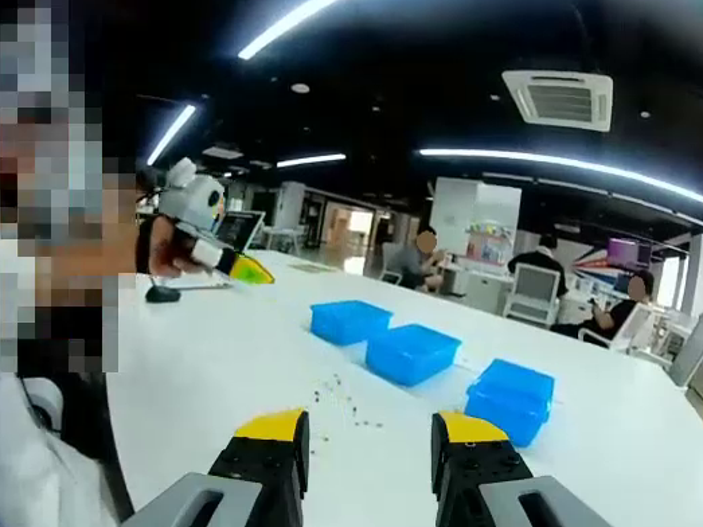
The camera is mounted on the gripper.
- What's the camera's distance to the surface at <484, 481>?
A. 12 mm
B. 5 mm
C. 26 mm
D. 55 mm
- D
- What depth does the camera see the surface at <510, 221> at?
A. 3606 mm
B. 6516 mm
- A
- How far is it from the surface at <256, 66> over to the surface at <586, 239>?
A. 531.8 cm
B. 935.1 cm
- A
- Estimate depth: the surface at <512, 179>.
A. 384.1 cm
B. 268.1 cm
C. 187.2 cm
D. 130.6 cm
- A
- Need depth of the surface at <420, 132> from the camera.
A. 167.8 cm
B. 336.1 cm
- B
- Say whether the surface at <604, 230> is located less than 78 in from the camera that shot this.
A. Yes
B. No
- B
